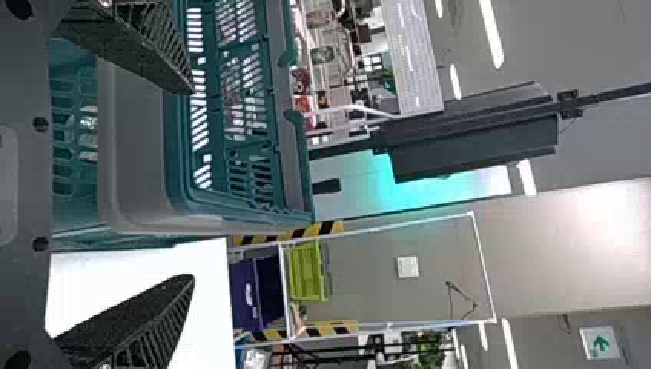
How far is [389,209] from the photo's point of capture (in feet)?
7.146

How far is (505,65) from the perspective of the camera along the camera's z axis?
383.5 centimetres

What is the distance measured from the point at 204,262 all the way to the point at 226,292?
0.091 meters

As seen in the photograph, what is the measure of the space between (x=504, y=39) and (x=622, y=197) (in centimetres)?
266.8

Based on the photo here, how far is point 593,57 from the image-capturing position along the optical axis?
8.080ft

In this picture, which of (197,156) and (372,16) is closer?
(197,156)

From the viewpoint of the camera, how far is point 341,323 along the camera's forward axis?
2.087m

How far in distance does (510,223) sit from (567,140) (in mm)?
1376

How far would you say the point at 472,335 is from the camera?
3.722 metres

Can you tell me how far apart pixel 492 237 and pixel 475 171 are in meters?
0.419

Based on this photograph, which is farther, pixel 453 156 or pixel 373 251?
pixel 373 251

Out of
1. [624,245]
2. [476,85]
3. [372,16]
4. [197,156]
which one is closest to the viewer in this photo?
[197,156]

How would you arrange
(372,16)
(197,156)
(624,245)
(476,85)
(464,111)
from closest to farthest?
(197,156), (464,111), (624,245), (476,85), (372,16)

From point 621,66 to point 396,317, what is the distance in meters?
2.225

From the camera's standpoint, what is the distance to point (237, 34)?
21.78 inches

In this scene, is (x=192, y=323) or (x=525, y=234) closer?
(x=192, y=323)

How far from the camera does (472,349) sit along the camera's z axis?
3.712 m

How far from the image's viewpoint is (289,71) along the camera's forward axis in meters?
0.525

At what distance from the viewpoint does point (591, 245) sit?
1.886 metres

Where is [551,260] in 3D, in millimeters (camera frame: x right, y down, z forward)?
(1286, 450, 1919)

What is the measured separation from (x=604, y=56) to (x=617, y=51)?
13.0 cm

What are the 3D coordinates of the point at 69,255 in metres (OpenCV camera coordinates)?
(-0.322, 0.090, 0.408)

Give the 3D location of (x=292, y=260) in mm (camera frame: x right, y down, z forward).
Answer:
(-223, 454, 1953)
